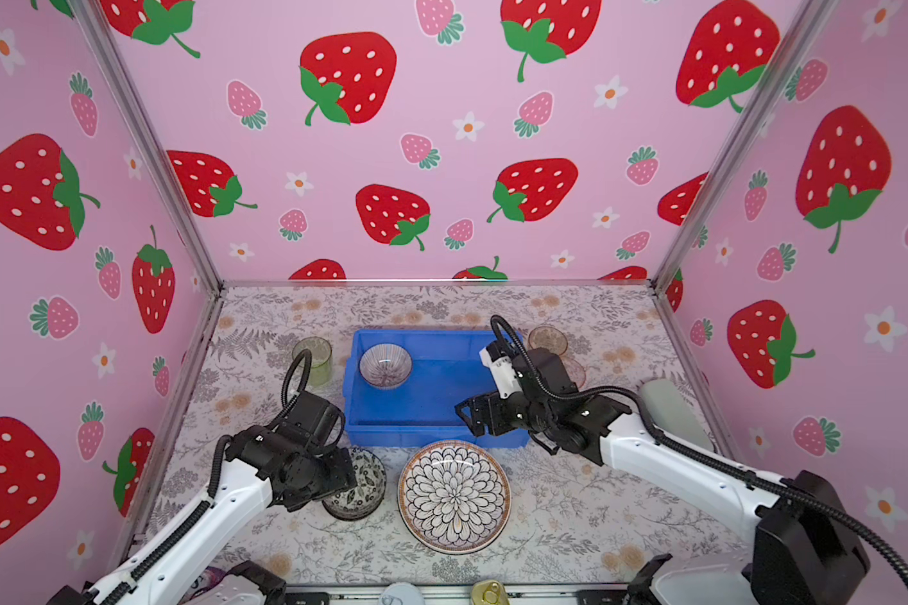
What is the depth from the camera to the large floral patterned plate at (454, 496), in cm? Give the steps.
Actual size ≈ 20.9 cm
Edge pixels: (414, 537), (495, 456)
Apparent size = √((495 − 414)² + (537 − 456)²) = 115 px
Focal length ≈ 470 px
Depth = focal length × actual size / apparent size = 470 × 20.9 / 115 = 85.4 cm
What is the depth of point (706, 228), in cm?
110.3
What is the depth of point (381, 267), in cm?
123.7
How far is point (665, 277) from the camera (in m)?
1.24
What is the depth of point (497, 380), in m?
0.76
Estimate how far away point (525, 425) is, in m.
0.71
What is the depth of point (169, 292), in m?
1.07
